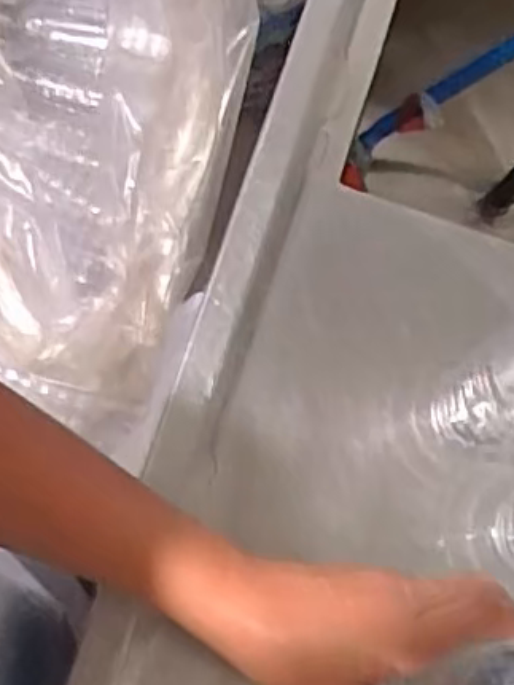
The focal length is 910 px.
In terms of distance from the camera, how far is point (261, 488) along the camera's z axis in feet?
1.861

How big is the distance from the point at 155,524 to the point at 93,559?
0.112 feet

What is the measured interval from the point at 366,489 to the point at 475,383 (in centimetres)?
10.1

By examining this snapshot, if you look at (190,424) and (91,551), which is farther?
(190,424)

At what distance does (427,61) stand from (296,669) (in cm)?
87.4

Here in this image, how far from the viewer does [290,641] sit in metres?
0.412

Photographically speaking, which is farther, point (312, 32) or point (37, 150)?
point (37, 150)

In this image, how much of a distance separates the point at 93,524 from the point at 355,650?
12.9 cm

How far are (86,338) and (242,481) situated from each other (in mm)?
167

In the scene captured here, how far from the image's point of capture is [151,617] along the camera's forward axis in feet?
1.770

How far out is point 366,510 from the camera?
0.569 meters

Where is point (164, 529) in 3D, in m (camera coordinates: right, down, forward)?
(-0.043, 0.086, 0.415)

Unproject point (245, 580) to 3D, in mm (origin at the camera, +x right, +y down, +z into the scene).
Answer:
(-6, 109, 418)

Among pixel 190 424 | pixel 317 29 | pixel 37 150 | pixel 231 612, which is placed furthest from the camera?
pixel 37 150

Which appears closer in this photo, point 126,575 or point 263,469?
point 126,575

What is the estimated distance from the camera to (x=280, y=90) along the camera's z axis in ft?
2.073

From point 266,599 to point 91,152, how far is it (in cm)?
59.3

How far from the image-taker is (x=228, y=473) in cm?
56.4

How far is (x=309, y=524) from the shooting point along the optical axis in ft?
1.887

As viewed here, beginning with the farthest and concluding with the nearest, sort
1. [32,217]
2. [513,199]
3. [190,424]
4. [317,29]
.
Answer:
[513,199], [32,217], [317,29], [190,424]

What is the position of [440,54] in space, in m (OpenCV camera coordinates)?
(0.220, -0.348, 1.119)

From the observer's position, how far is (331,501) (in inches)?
22.40

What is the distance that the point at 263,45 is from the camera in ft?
4.189
